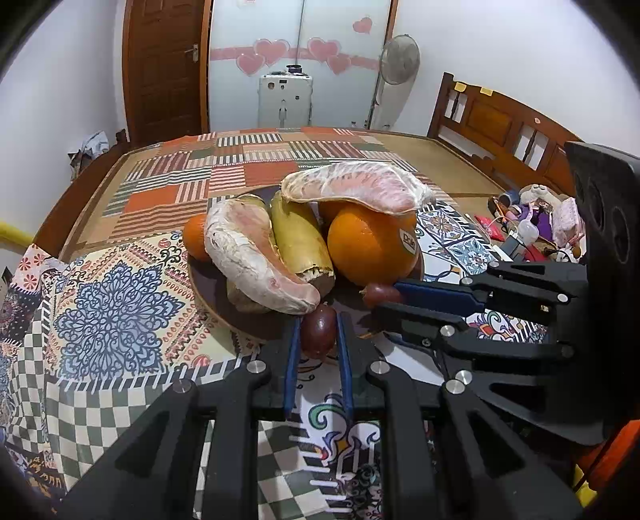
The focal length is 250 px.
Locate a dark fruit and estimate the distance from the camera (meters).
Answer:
(319,330), 0.110 meters

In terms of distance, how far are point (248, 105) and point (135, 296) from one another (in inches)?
76.97

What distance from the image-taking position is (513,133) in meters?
0.87

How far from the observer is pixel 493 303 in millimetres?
113

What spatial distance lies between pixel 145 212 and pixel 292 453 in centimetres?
66.9

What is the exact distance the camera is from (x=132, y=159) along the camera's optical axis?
2.584ft

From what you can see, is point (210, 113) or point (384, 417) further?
point (210, 113)

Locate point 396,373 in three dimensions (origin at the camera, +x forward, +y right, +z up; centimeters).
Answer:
(7.4, 2.5, -3.9)

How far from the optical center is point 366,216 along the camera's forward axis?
15.1cm

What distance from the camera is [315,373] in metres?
0.14

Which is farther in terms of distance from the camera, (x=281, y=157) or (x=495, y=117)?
(x=495, y=117)

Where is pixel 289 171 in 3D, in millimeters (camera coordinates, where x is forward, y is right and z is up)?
(749, -98, 277)

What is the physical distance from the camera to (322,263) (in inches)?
6.19

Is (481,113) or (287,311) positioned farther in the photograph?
(481,113)

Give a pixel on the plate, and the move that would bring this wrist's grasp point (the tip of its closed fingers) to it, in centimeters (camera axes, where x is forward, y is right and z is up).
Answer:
(208,304), offset (1.2, -7.1, 0.5)

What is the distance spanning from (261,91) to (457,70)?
51.42 inches

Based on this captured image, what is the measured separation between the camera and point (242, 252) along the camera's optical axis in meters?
0.11

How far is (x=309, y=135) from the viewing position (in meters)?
1.06

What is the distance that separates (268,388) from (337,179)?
0.14 metres
